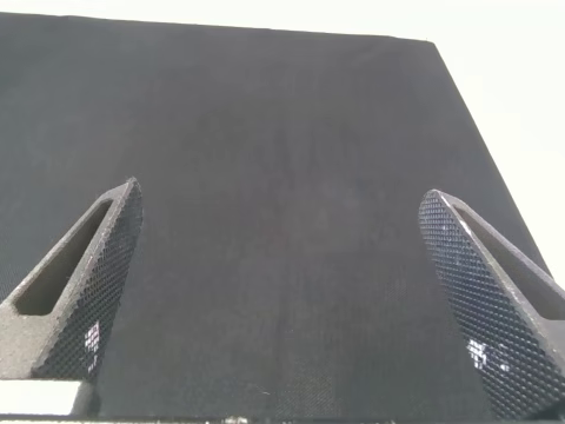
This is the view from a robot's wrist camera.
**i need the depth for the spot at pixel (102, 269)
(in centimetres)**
10 centimetres

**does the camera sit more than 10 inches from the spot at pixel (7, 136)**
yes

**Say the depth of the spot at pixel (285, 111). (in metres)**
0.49 metres

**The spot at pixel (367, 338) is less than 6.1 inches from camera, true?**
no

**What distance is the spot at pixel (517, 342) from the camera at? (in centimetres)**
9 centimetres

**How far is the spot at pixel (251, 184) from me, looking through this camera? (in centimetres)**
40 centimetres

